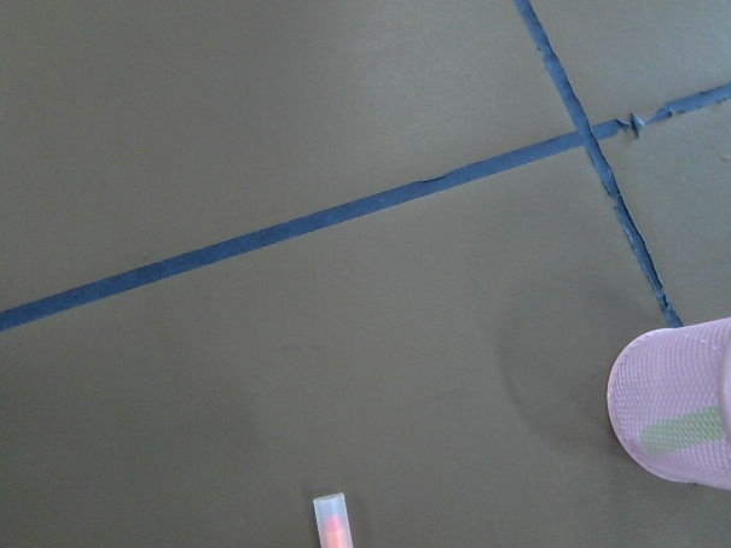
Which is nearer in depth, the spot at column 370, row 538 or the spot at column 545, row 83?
The spot at column 370, row 538, it seems.
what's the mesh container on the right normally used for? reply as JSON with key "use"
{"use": "holding pens and other stationery"}
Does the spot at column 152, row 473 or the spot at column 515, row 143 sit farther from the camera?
It would be the spot at column 515, row 143.
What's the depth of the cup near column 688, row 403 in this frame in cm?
I'd estimate 24 cm.
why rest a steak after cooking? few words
So it keeps its juices
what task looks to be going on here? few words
Possibly putting a marker in a holder
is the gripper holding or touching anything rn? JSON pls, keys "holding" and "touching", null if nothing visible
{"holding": null, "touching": null}
